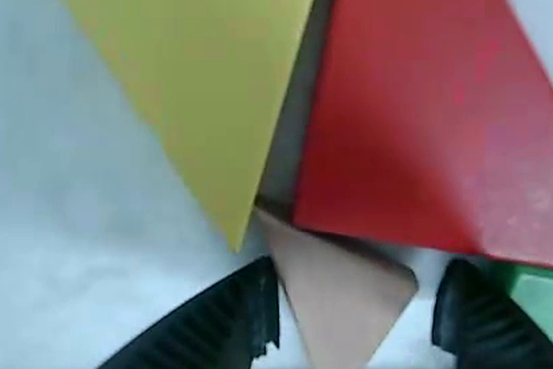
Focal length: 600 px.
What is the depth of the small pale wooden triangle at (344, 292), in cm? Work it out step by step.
Actual span ≈ 2.4 cm
Opposite edges: (291, 312), (409, 270)
Span in pixels = sqrt((409 - 291)^2 + (312 - 270)^2) = 125 px
Depth = focal length * actual span / span in pixels = 600 * 2.4 / 125 = 11.5 cm
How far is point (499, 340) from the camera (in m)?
0.10
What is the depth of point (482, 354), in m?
0.10
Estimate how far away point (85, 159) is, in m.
0.11
